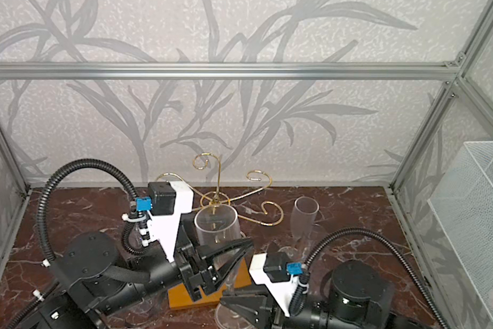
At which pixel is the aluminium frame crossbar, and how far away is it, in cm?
(407, 70), 95.5 cm
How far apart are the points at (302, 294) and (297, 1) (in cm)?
68.8
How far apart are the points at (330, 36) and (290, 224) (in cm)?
45.4
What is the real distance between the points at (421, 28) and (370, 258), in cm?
57.1
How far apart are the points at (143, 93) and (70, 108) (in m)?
0.21
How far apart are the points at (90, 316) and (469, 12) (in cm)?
103.4
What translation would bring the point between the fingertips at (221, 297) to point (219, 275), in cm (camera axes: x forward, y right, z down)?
-11.2, -1.1, -4.9
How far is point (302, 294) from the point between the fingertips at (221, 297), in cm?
13.6
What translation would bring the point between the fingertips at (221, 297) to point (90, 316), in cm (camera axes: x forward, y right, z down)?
-15.4, -16.2, -0.8
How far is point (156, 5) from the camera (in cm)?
87.6
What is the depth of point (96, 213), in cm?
117.8
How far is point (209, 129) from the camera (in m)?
1.13
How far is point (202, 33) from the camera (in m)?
0.92
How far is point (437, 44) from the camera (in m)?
0.94
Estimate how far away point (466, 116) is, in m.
0.98
